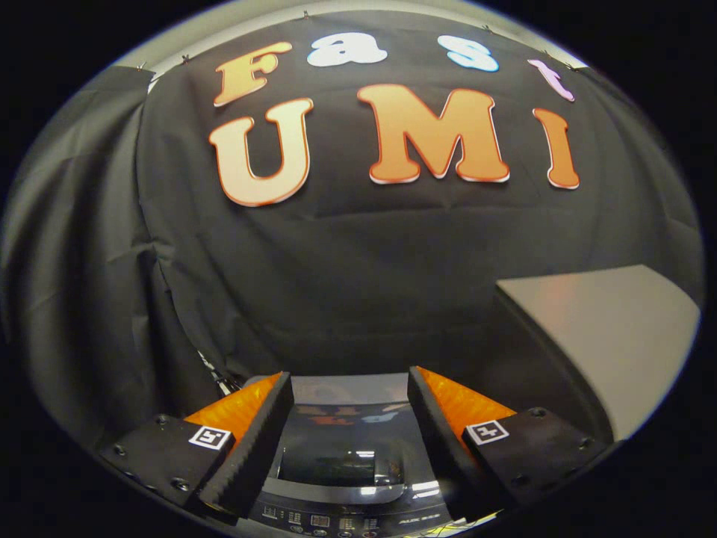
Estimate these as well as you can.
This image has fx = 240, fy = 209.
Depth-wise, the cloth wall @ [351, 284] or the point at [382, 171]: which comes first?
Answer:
point at [382, 171]
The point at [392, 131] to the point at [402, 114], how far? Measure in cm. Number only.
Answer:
6.7
